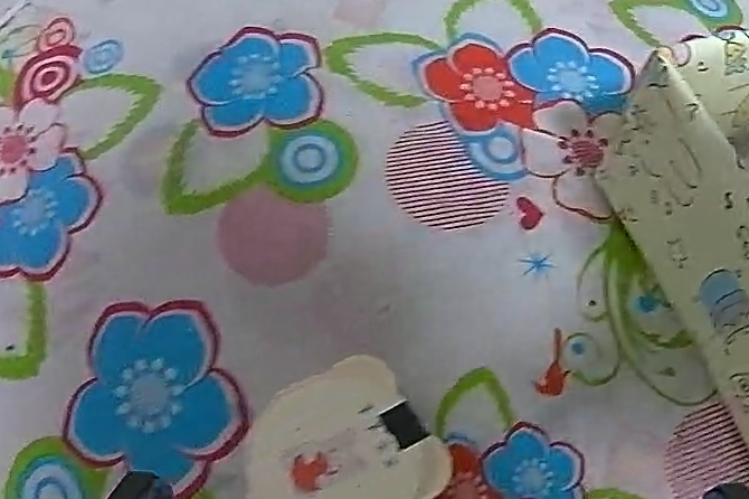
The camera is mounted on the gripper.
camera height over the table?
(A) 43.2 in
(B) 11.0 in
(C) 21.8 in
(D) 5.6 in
B
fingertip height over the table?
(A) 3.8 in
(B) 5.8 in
B
